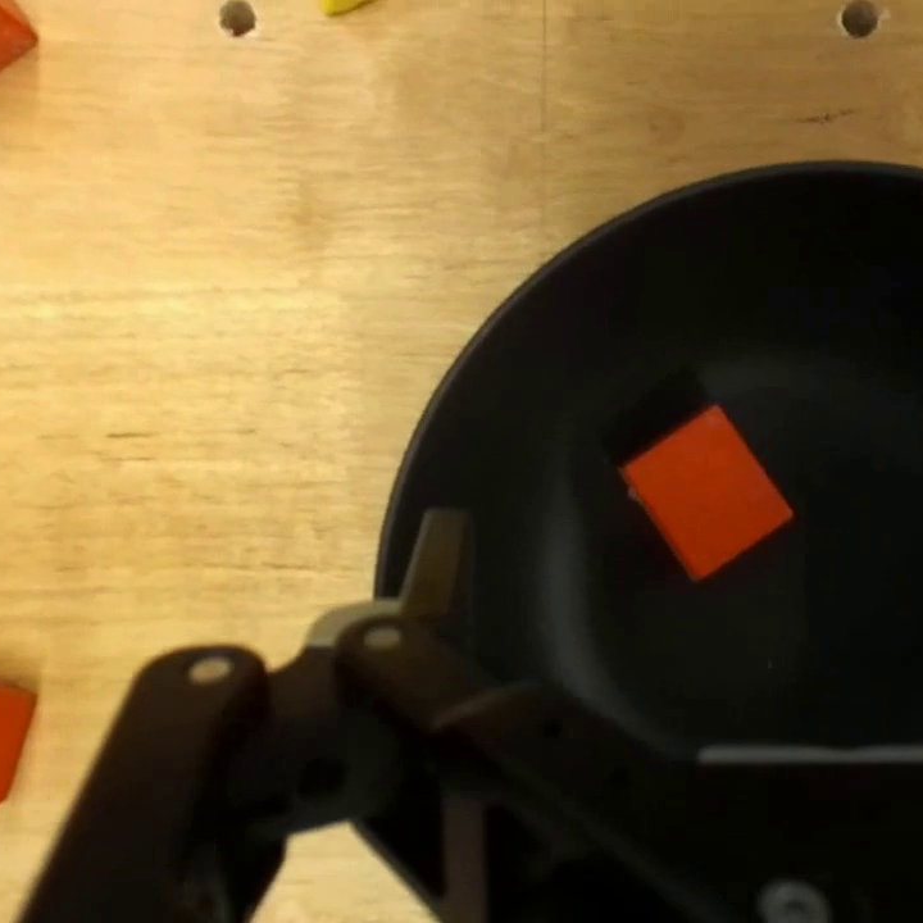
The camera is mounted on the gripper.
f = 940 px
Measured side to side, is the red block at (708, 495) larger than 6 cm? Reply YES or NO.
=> NO
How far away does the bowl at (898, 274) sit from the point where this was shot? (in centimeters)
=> Roughly 20 cm from the viewpoint.
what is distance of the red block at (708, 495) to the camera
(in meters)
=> Roughly 0.22 m.
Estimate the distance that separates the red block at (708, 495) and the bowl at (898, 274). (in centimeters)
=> About 6 cm apart.
